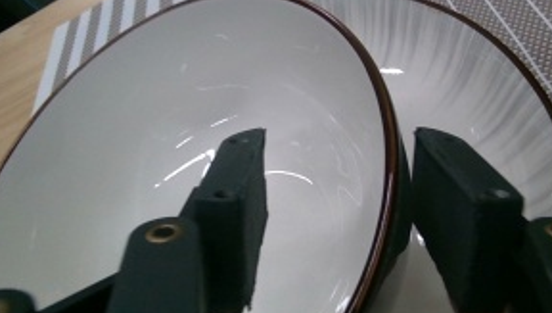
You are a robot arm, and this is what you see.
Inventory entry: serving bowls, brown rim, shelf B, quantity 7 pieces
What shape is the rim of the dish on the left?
Round, with a curved edge
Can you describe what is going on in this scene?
A dark gripper has its two fingers on either side of the brown rim of a glossy white dish. Another pale dish with a brown rim is beside it on the right. Striped grey and white material and a bit of wooden surface show behind them.
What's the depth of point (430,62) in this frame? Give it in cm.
14.5 cm
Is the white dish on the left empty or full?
The white dish on the left looks empty.
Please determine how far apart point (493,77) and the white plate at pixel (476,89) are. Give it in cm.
0.8 cm
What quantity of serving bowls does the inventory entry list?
The entry lists 7 pieces.
